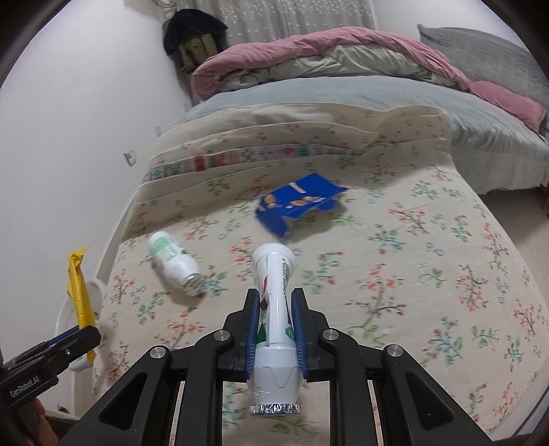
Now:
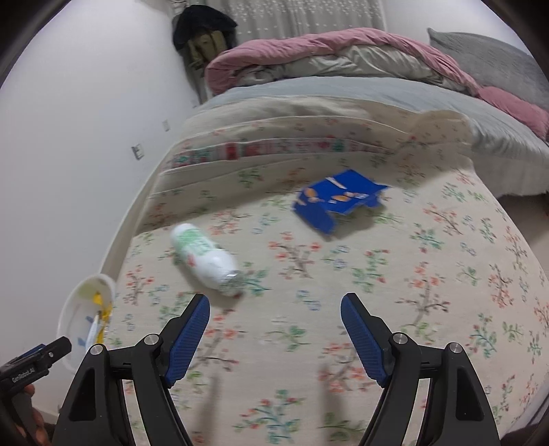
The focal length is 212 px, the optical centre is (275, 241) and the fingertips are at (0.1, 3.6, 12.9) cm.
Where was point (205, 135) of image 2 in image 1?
[175, 149]
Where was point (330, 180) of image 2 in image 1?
[292, 185]
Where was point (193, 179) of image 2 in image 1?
[167, 191]
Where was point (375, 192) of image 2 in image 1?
[333, 195]
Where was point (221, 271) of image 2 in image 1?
[183, 274]
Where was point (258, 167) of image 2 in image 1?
[224, 176]
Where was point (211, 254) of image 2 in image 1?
[176, 259]
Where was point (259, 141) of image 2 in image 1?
[224, 152]
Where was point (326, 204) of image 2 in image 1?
[283, 209]
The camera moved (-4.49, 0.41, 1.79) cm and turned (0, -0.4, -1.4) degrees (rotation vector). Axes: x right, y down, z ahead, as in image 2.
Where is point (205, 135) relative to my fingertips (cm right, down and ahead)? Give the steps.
Same point in image 1: (175, 149)
Lens distortion: too large to triangulate
Depth by eye ≈ 24.5 cm
Right of the camera ≈ -9.4 cm
Down from the camera ≈ -14.1 cm
Offset = (right, down, depth) − fingertips = (-9.4, -14.1, 24.5) − (0.1, 3.6, 12.9) = (-9.5, -17.7, 11.6) cm
Would closing now pinch that exact spot? no
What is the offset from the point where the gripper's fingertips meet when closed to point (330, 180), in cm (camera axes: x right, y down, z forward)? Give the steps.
Same point in image 1: (292, 185)
Lens distortion: too large to triangulate
Depth by eye ≈ 25.6 cm
Right of the camera ≈ 7.0 cm
Down from the camera ≈ -7.8 cm
Offset = (right, down, depth) − fingertips = (7.0, -7.8, 25.6) − (0.1, 3.6, 12.9) = (6.9, -11.4, 12.7) cm
Would closing now pinch that exact spot? no
